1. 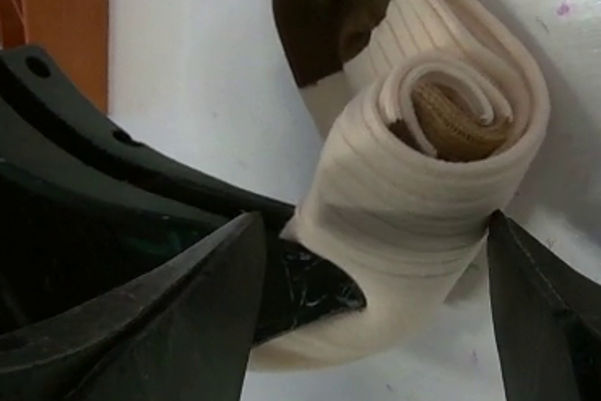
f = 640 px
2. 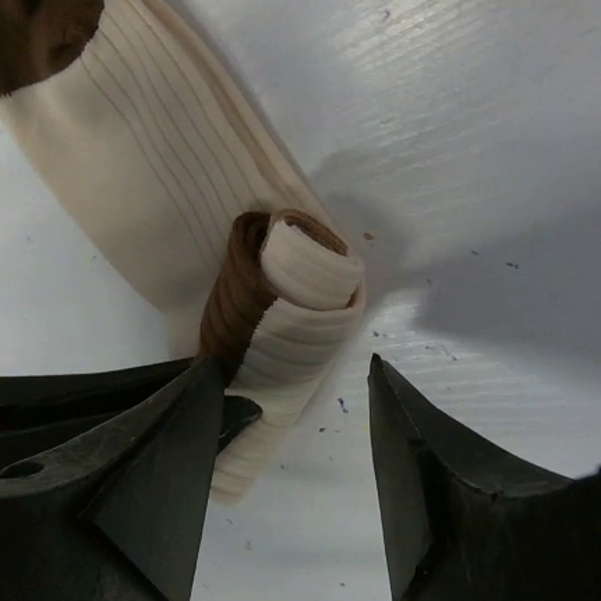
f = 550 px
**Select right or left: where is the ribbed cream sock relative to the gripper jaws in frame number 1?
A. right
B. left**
A

